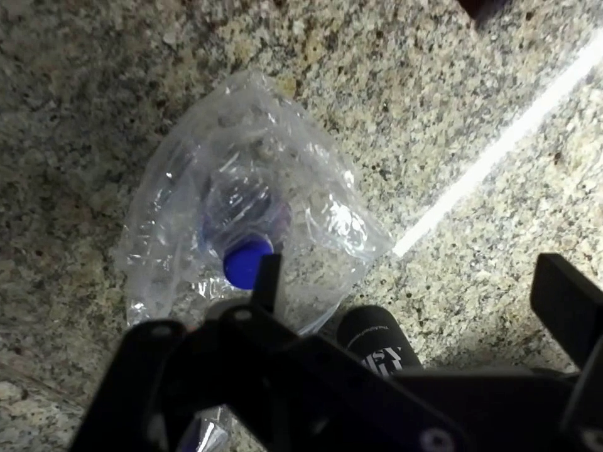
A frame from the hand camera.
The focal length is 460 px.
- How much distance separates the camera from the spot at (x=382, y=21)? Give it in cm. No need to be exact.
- 39 cm.
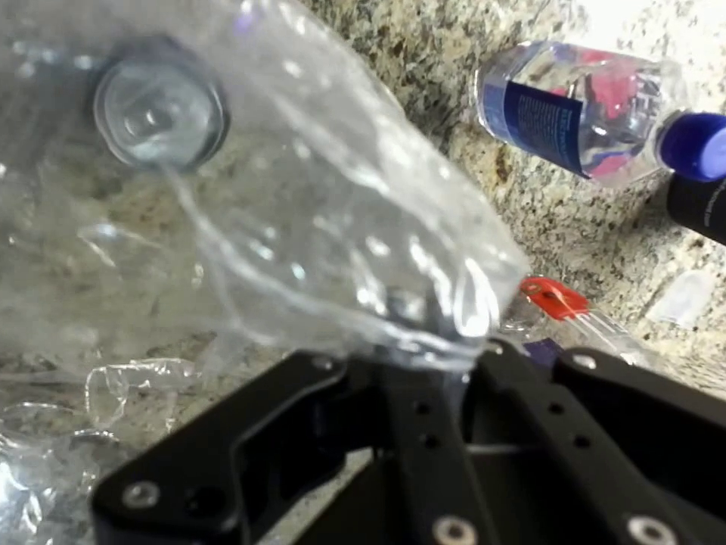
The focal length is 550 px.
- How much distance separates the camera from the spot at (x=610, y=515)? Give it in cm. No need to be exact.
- 7 cm.
